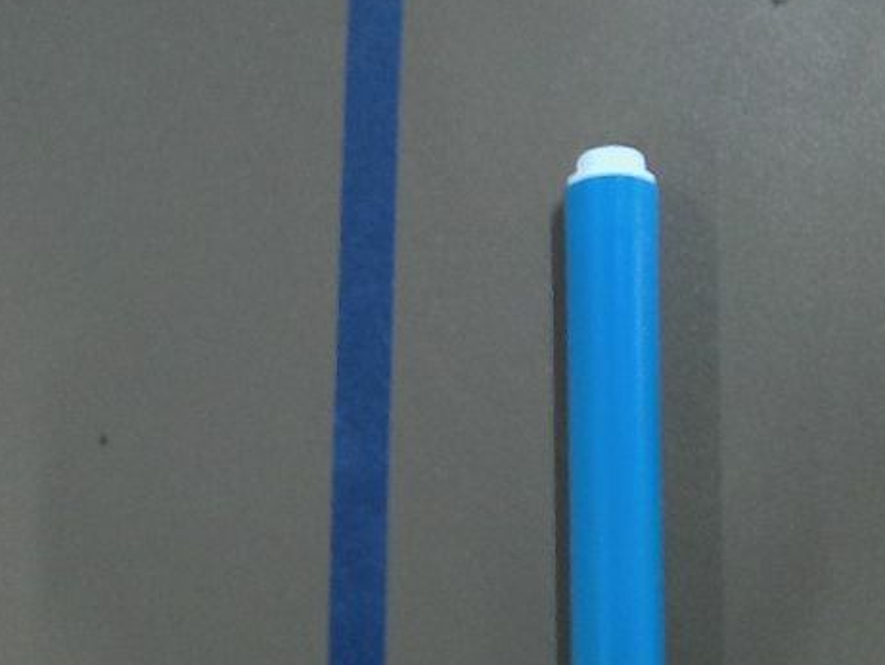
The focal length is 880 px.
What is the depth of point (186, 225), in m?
0.16
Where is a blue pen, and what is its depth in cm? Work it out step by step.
Location: (617, 499)
Endpoints: (568, 476), (662, 474)
Size in the image = √((662 − 568)² + (476 − 474)²) = 94 px
True size ≈ 1.6 cm
Depth = focal length × true size ÷ size in the image = 880 × 1.6 ÷ 94 = 15.0 cm
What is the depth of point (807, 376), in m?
0.16
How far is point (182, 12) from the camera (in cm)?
16.6
